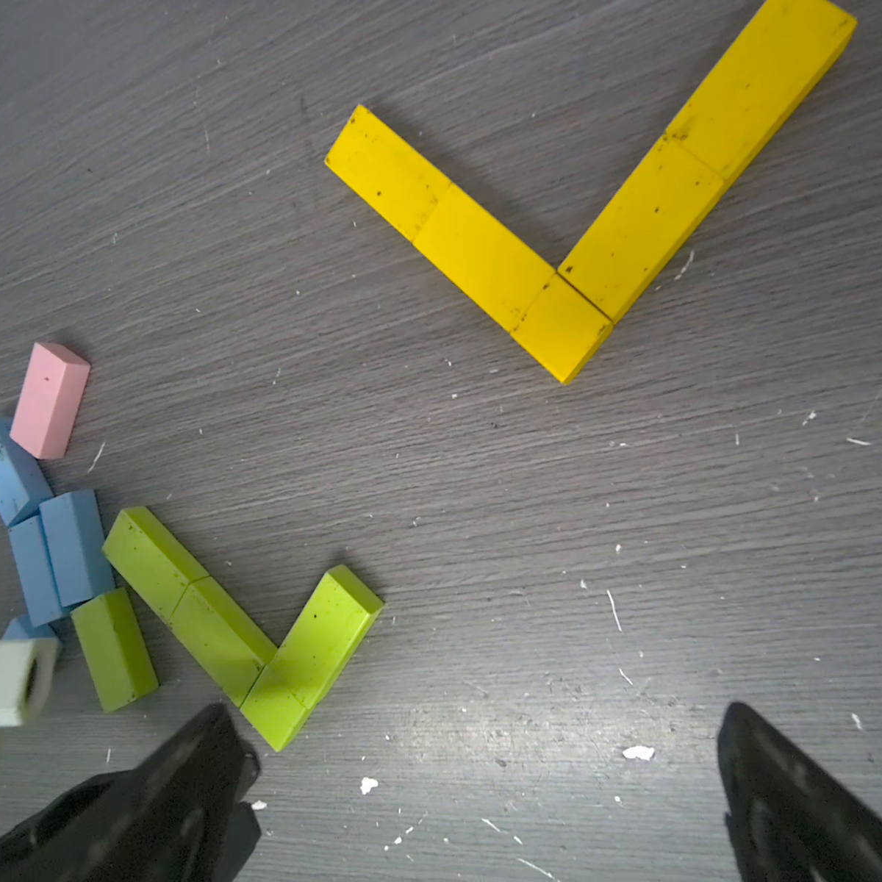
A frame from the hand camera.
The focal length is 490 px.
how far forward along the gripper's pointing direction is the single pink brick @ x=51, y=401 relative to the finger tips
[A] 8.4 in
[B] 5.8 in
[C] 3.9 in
A
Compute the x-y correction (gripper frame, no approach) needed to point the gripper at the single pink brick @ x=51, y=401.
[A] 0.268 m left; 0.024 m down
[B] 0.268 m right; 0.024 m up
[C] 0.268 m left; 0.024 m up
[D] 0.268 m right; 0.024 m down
A
